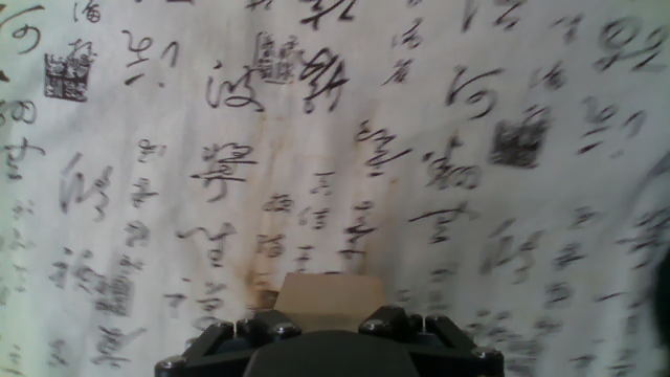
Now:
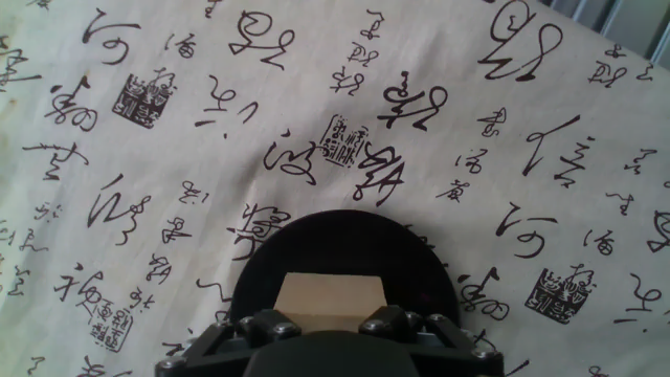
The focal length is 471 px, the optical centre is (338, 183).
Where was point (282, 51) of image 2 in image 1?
[650, 56]
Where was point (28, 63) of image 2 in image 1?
[396, 140]
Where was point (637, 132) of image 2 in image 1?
out of view
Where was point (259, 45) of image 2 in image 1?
[624, 56]
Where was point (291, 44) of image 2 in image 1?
[659, 46]
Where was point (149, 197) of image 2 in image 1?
[542, 232]
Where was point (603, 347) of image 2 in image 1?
out of view
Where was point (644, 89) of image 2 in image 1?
out of view
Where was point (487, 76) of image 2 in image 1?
out of view
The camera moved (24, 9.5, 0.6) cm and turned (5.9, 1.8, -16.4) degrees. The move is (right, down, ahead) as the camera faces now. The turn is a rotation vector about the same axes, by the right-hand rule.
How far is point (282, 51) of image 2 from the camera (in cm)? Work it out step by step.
Same point in image 1: (650, 56)
Lens distortion: small
With the camera's turn undone = (650, 56) rotated by (-5.9, -1.8, 16.4) degrees = (641, 195)
Disparity in x = 641 - 282 = 359 px
Pixels from centre = 641 - 338 = 303 px
Depth = (focal length · move right - pixels from centre · move ahead) / disparity = (471 · 24 - 303 · 0.6) / 359 = (11304 - 181.8) / 359 = 11122.2 / 359 = 31.0 cm
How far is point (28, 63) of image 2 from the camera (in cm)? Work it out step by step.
Same point in image 1: (396, 140)
Lens distortion: small
With the camera's turn undone = (396, 140) rotated by (-5.9, -1.8, 16.4) degrees = (384, 204)
Disparity in x = 384 - 28 = 356 px
Pixels from centre = 384 - 338 = 46 px
Depth = (focal length · move right - pixels from centre · move ahead) / disparity = (471 · 24 - 46 · 0.6) / 356 = (11304 - 27.6) / 356 = 11276.4 / 356 = 31.7 cm
